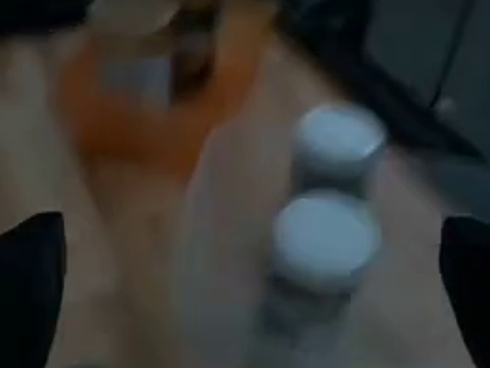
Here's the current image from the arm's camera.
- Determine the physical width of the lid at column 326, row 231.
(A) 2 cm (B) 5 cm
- (B) 5 cm
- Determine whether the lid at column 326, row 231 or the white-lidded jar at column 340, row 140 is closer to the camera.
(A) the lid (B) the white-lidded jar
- (A) the lid
